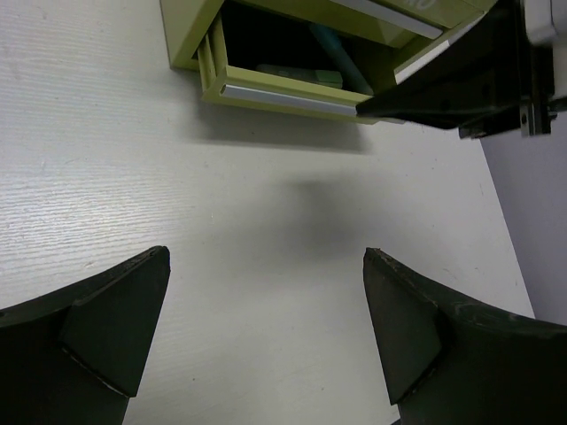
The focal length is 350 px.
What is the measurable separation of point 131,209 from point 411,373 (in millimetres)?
255

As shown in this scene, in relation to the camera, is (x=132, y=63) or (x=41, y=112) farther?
(x=132, y=63)

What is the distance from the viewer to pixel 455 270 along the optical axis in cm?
52.1

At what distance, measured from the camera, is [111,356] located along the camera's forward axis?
0.327ft

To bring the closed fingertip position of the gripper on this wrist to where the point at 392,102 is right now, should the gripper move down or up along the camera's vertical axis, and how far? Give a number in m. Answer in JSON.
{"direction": "up", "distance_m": 0.100}

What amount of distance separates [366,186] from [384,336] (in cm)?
35.4

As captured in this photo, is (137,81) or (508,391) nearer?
(508,391)

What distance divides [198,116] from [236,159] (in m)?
0.06

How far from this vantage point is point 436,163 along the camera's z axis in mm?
562

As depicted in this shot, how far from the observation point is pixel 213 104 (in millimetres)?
356

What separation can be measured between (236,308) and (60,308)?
24.6 cm

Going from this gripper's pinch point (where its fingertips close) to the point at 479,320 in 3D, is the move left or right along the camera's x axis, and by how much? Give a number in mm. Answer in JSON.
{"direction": "right", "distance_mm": 47}

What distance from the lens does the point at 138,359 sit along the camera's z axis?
4.69 inches

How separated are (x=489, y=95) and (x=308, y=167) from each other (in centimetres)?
23.2

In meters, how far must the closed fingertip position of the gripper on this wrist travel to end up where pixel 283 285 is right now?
0.21

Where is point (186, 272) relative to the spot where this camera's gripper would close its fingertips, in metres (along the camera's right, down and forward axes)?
(-0.073, 0.032, 0.152)

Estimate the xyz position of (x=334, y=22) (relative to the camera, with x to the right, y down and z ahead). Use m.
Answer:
(0.057, -0.193, 0.344)

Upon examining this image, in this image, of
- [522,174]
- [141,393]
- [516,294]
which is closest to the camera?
[141,393]

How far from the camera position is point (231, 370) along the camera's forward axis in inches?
11.89

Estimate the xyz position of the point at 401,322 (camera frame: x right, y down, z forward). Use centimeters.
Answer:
(3.7, 3.2, 10.2)

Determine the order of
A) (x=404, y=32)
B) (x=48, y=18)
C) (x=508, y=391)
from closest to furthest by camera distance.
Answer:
(x=508, y=391), (x=48, y=18), (x=404, y=32)

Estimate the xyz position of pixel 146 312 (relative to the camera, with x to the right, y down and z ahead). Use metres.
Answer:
(-0.047, 0.035, 0.126)

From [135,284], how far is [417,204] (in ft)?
1.53

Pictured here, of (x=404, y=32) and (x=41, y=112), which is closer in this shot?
(x=41, y=112)

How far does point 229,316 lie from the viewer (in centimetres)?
31.2

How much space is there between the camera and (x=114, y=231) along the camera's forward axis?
27.8 cm

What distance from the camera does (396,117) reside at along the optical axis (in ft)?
0.86
